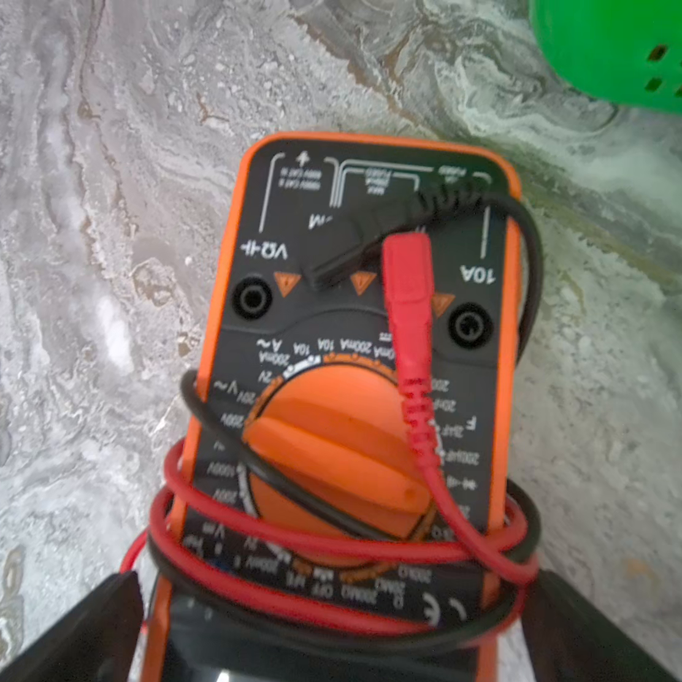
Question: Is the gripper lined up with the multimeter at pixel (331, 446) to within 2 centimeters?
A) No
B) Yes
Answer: A) No

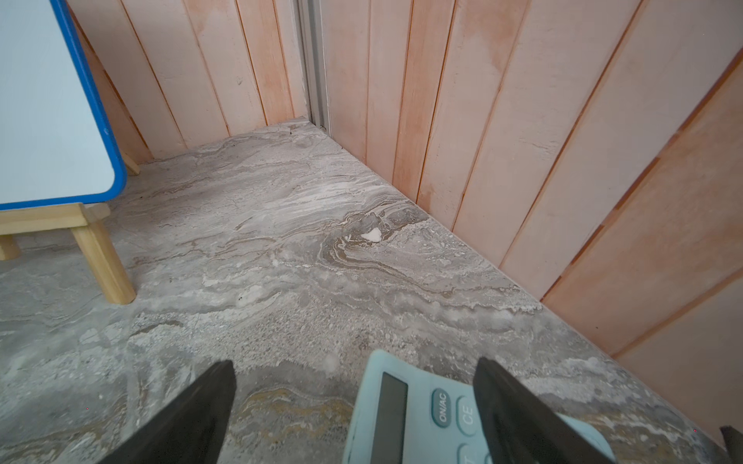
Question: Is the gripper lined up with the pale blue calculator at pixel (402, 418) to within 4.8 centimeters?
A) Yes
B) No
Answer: B) No

